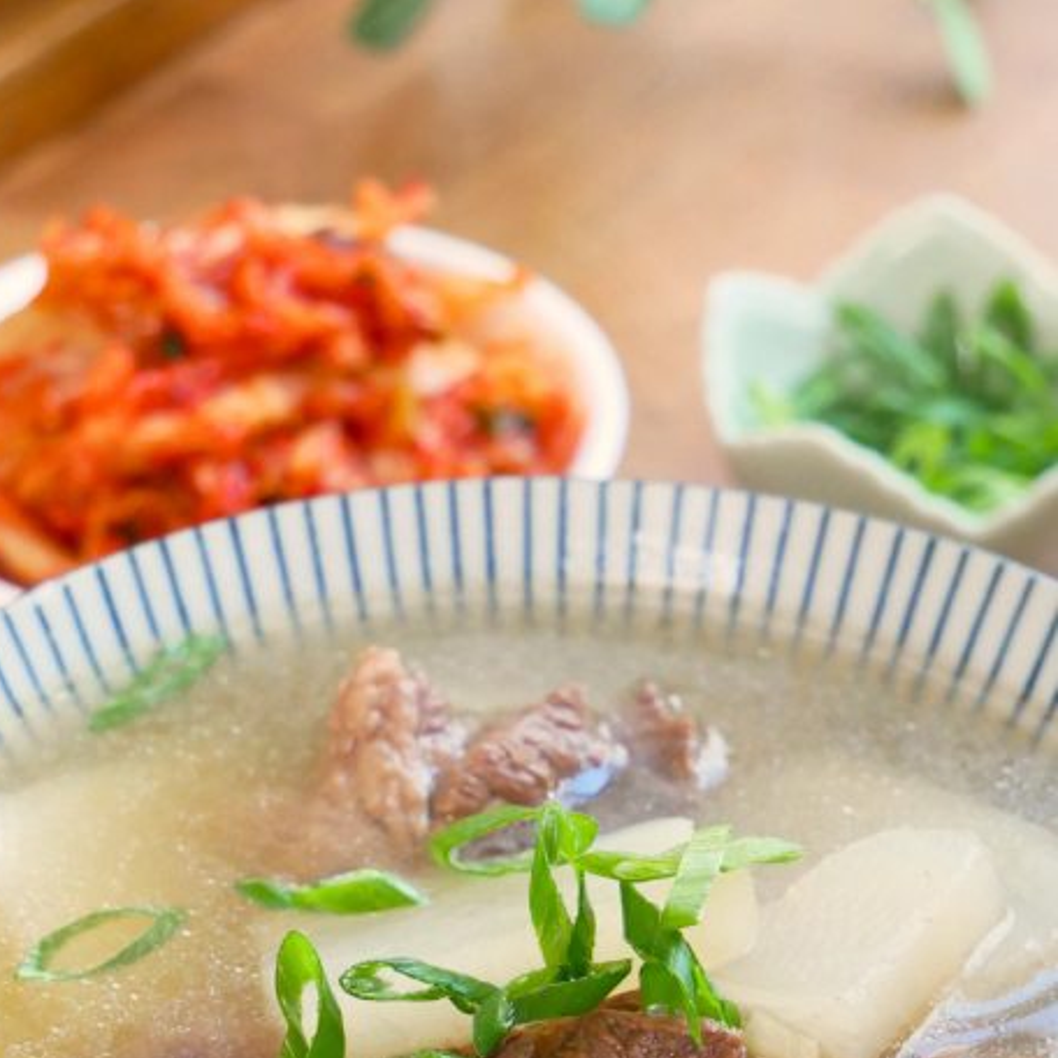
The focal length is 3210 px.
At its longest, the sliced white radish at (499, 938) measures roughly 61 mm.
The real-world length of the chopped green onion garnish at (337, 894) comes to approximately 23 mm.
distance from the chopped green onion garnish at (337, 894) to the sliced white radish at (499, 938) is roughly 21 mm
Measured from the camera, the chopped green onion garnish at (337, 894) is 392 mm away.
